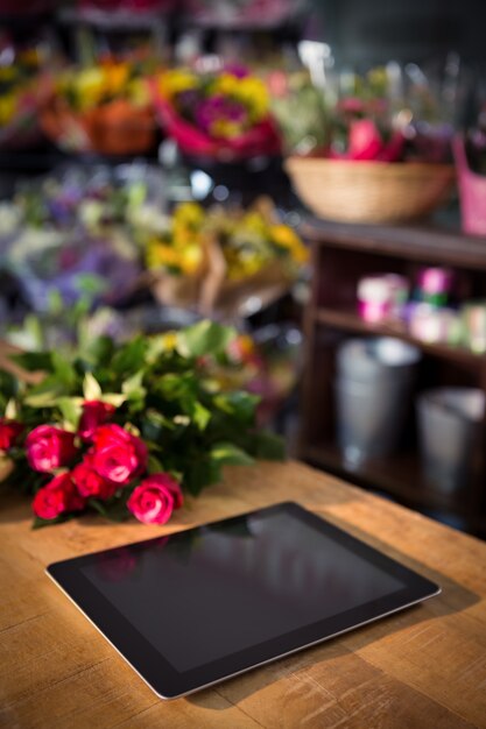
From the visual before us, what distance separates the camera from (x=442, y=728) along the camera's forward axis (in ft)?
2.67

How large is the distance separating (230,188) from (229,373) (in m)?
1.25

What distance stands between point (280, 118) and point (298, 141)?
8cm

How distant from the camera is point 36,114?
3.36 metres

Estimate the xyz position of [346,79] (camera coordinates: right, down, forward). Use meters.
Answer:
(0.28, -0.78, 2.45)

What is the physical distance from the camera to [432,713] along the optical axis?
84 cm

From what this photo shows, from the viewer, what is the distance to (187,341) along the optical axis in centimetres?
142

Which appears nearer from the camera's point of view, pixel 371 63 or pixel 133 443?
pixel 133 443

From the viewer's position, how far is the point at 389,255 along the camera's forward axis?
2.93 meters

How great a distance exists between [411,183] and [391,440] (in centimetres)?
81

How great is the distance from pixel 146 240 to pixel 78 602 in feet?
5.73

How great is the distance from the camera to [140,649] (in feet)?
2.95

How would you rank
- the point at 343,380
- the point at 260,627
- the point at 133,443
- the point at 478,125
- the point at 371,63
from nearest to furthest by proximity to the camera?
1. the point at 260,627
2. the point at 133,443
3. the point at 478,125
4. the point at 343,380
5. the point at 371,63

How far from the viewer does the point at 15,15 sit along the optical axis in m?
3.98

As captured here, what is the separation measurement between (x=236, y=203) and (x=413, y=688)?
2.48 m

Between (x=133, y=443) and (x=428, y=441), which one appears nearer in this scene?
(x=133, y=443)

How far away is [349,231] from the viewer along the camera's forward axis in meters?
2.53

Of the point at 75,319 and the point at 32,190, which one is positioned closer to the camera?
the point at 75,319

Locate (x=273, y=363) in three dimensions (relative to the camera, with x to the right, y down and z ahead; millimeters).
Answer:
(93, -2, 2744)

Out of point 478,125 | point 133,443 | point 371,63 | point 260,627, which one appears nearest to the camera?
point 260,627

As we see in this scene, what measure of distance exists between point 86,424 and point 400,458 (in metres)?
1.71

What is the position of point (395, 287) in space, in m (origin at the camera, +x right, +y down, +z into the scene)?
(0.45, -0.23, 2.63)

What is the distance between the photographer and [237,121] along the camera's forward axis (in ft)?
9.16
